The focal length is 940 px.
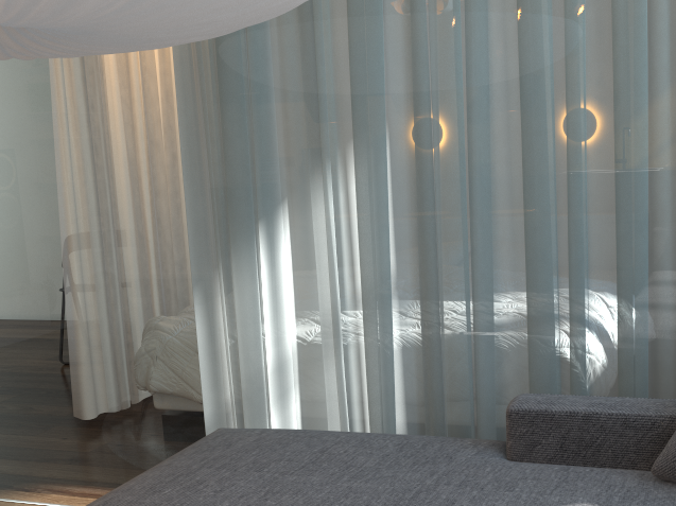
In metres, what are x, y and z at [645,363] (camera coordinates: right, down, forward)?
(0.85, 0.30, 2.51)

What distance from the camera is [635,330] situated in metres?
2.52

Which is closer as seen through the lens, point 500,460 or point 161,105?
point 500,460

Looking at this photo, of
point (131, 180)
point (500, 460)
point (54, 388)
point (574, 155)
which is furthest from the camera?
point (54, 388)

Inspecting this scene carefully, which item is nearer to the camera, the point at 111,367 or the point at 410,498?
the point at 410,498

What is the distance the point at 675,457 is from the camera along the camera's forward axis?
2.00m

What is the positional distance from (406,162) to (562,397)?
2.69ft

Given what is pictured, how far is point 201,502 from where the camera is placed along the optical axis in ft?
7.02

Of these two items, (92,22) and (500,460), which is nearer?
(92,22)

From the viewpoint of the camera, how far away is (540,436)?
2286mm

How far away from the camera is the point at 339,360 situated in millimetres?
2893

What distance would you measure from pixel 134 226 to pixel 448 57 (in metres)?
1.18

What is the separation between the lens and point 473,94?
8.59 ft

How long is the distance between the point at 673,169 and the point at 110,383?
1.97 metres

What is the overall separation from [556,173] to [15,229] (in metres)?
1.88

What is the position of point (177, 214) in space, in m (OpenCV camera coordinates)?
(-0.51, -0.12, 3.06)

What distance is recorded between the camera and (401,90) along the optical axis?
2.70 metres

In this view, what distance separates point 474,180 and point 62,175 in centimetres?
142

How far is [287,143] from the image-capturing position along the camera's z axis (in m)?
2.87

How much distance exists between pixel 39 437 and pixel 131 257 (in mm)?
795

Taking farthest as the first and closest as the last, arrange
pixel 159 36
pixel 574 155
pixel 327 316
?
pixel 327 316 > pixel 574 155 > pixel 159 36

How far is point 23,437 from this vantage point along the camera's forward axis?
136 inches

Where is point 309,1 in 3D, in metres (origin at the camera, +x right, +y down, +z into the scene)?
(-0.08, -0.73, 2.78)
